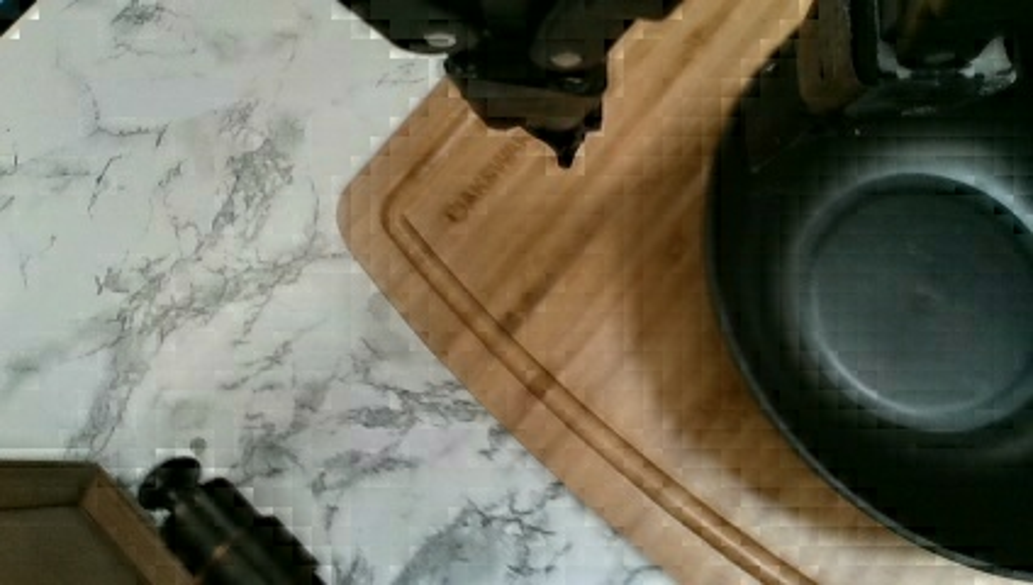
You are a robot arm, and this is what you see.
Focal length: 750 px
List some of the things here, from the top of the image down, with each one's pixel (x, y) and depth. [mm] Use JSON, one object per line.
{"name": "black frying pan", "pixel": [873, 283], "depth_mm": 264}
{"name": "wooden cutting board", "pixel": [573, 305], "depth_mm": 269}
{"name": "brown wooden box", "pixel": [59, 522], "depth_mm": 249}

